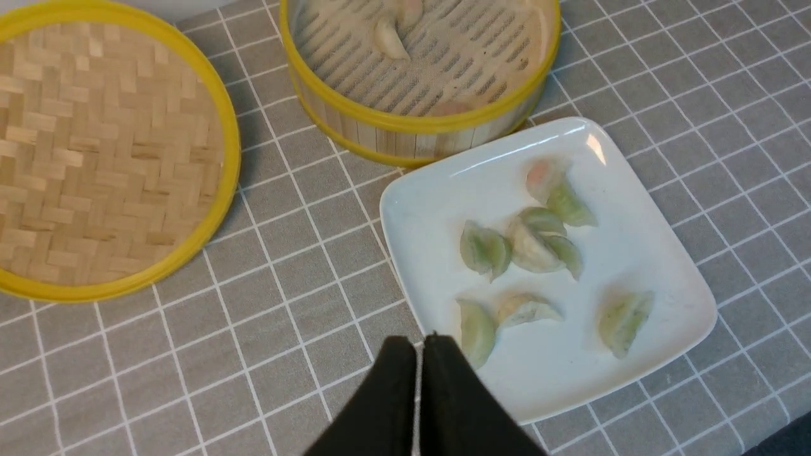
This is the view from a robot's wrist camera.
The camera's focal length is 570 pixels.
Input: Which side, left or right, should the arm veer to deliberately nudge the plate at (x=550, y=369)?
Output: right
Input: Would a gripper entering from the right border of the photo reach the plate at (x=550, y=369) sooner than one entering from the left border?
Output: yes
